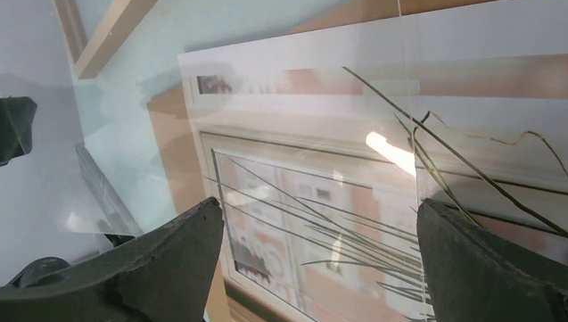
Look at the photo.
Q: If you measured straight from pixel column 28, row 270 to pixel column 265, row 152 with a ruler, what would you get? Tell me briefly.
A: 17.8 in or so.
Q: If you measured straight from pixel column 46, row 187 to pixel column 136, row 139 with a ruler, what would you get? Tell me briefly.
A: 17.9 in or so.
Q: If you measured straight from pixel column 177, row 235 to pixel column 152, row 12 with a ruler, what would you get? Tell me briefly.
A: 10.0 in or so.
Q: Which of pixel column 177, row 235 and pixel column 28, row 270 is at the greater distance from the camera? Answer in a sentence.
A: That's pixel column 28, row 270.
